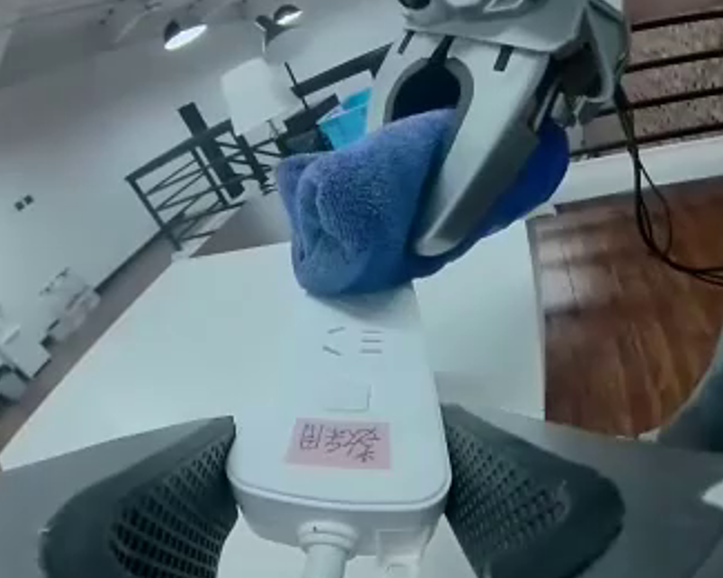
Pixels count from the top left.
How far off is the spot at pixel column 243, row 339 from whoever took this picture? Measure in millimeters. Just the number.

449

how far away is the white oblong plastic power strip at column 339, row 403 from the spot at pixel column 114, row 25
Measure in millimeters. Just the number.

5085

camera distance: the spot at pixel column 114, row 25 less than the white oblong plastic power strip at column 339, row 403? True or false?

false

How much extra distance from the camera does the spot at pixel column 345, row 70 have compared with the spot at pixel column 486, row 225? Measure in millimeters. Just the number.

1255

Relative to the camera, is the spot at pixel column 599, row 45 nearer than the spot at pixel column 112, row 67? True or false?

true

